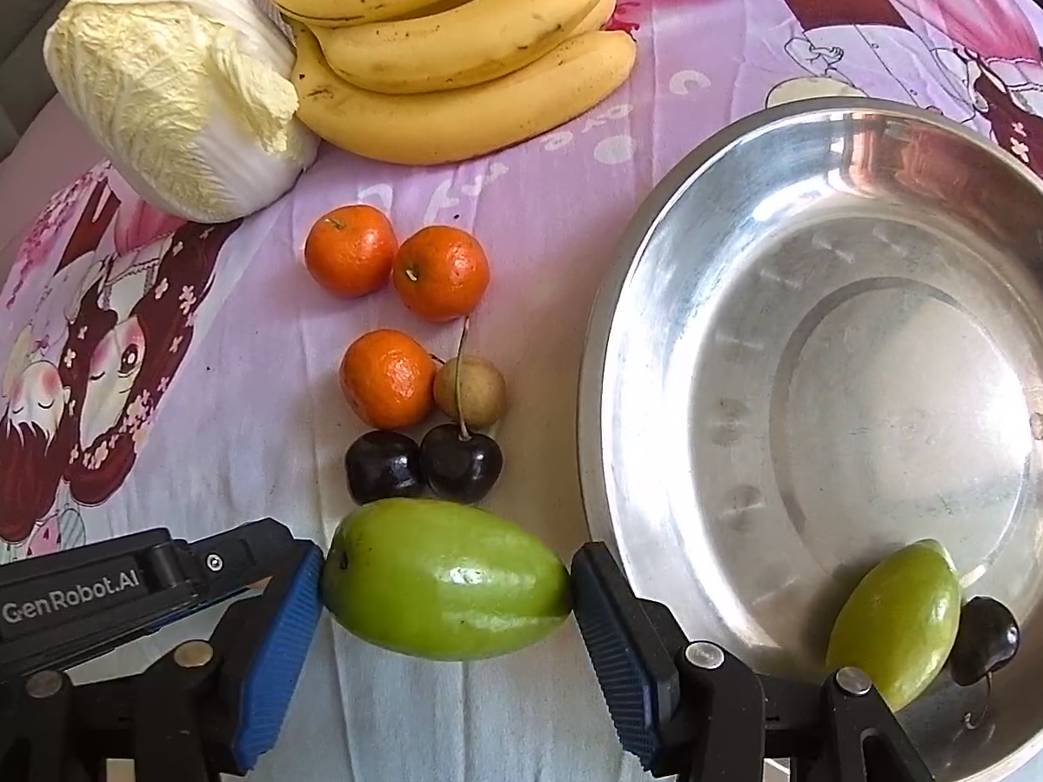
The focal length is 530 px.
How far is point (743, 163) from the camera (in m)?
0.150
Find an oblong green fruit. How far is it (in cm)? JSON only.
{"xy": [430, 579], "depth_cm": 10.4}
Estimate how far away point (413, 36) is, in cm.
19.0
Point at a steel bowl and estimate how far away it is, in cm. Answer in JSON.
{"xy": [855, 340], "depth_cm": 14.4}
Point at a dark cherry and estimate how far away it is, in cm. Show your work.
Location: (458, 465)
Edges: (421, 451), (498, 477)
Apparent span = √((498 − 421)² + (477 − 451)²) = 81 px
Physical span ≈ 2.7 cm
Distance from the camera = focal length × physical span / apparent span = 530 × 2.7 / 81 = 17.7 cm
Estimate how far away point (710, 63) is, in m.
0.195
